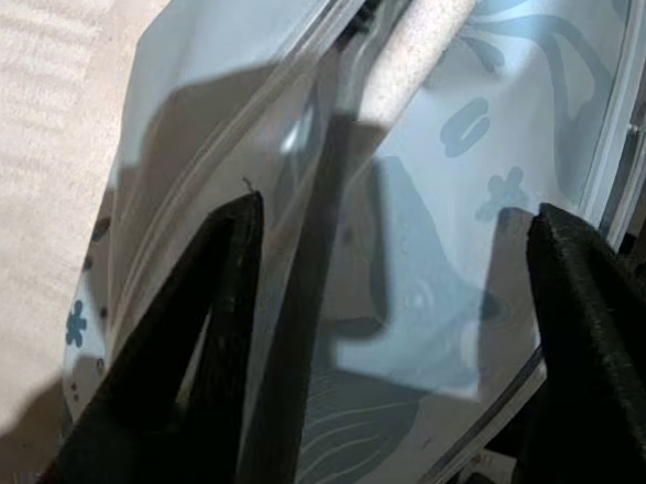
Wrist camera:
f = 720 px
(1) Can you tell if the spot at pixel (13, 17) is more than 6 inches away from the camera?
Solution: yep
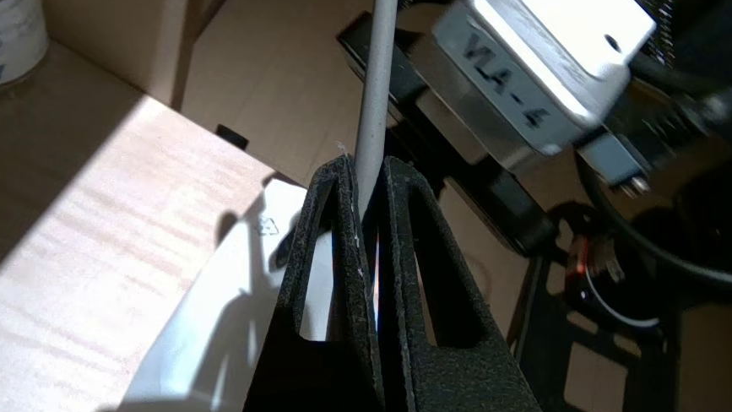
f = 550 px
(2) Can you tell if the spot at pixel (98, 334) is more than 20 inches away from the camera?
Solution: nope
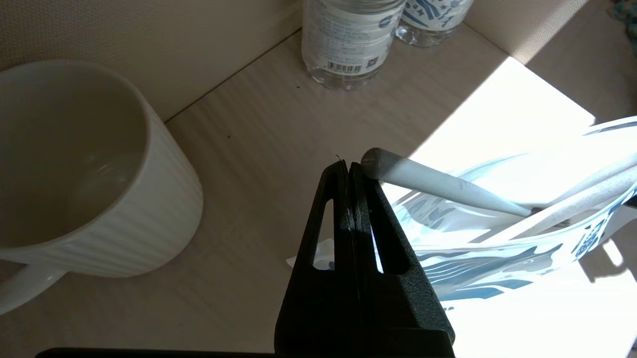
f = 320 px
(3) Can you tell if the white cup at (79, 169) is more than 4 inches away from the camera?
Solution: yep
